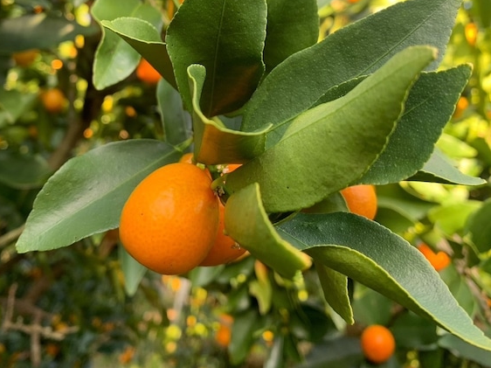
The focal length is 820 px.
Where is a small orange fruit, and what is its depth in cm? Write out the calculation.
Pixel: (170, 218)
Edges: (149, 268), (194, 165)
Size in pixels = sqrt((194 - 149)^2 + (268 - 165)^2) = 112 px
Physical size ≈ 3.2 cm
Distance from the camera = focal length * physical size / size in pixels = 820 * 3.2 / 112 = 23.4 cm
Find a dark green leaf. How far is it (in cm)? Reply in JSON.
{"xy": [222, 29], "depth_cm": 24.2}
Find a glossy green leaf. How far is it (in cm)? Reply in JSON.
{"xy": [351, 57], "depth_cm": 24.0}
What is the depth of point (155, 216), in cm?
22.7
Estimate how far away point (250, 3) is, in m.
0.236
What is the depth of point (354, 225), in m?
0.236
